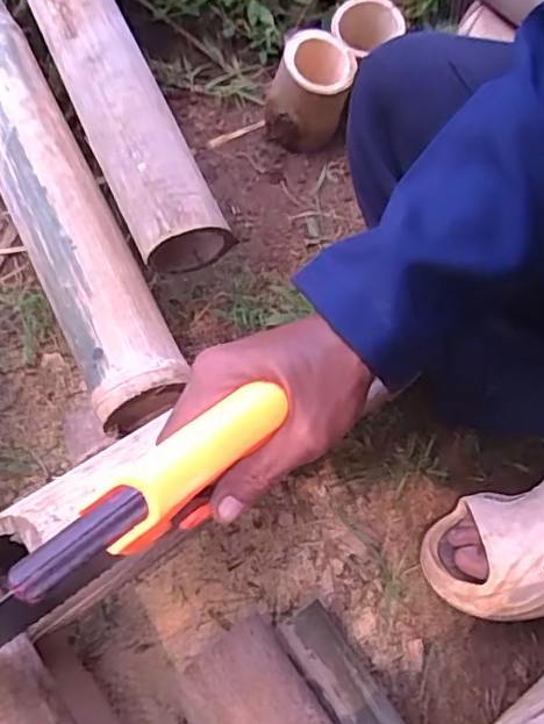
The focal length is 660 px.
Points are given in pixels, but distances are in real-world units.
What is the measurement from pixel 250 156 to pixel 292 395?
1.691 ft

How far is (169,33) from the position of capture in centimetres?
79.8

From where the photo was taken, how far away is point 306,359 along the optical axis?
0.329 m

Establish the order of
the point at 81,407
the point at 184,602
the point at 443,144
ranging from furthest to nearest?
the point at 81,407 > the point at 184,602 > the point at 443,144

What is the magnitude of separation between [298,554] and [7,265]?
422 millimetres

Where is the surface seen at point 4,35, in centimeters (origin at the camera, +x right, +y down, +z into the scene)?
(-24.9, -30.4, 63.0)

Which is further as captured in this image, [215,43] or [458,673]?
[215,43]

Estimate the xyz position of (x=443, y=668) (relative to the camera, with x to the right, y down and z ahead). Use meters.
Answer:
(0.150, 0.268, 0.573)

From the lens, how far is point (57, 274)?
557 millimetres

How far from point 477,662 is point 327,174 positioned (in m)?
0.526

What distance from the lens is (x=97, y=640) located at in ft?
1.817

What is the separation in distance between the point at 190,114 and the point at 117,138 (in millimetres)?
262

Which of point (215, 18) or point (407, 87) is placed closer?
point (407, 87)

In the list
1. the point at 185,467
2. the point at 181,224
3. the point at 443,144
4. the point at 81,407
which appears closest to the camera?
the point at 185,467

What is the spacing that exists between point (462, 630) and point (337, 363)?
0.369 m

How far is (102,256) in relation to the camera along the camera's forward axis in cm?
55.7

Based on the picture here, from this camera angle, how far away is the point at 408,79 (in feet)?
1.734

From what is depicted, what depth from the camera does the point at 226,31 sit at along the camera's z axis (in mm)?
810

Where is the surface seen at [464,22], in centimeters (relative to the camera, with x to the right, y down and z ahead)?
(22.2, -39.0, 76.3)

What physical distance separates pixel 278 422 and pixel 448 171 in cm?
15.8

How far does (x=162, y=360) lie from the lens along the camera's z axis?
529 mm

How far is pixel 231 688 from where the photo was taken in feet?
1.392
